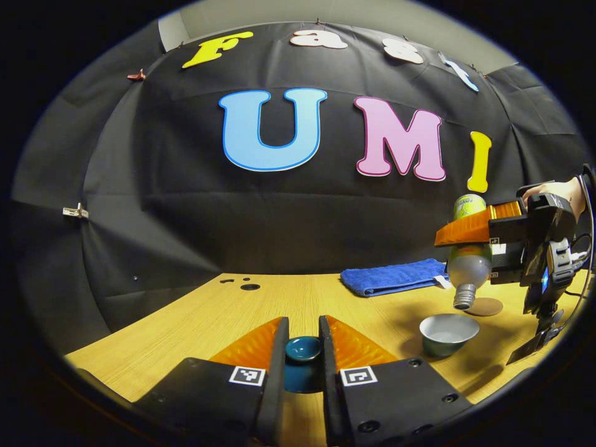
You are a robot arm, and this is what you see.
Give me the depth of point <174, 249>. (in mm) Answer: 572 mm
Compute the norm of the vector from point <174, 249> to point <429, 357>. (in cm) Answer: 72.6 cm
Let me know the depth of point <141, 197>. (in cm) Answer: 52.1 cm
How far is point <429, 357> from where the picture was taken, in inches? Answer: 6.0 in
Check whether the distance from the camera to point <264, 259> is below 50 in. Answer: Yes
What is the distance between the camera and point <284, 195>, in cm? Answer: 59.0 cm
